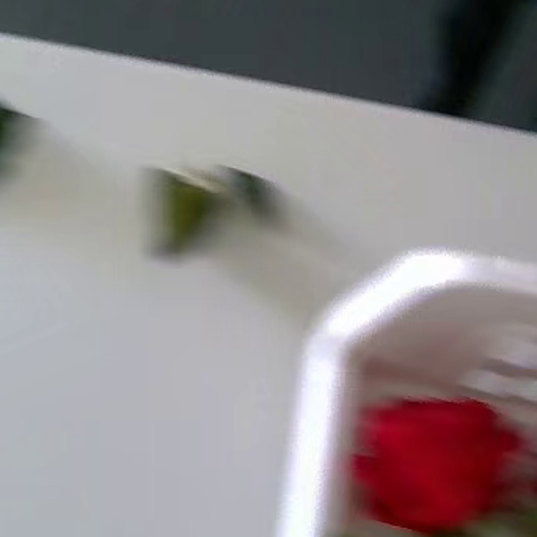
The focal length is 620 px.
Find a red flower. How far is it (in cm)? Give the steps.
Pixel: (434, 467)
Endpoints: (354, 467), (504, 467)
Apparent size = 504 - 354 = 150 px
True size ≈ 7.4 cm
Distance = focal length × true size / apparent size = 620 × 7.4 / 150 = 30.6 cm
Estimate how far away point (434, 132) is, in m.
0.43
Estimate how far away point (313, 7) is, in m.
1.49
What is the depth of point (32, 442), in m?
0.33
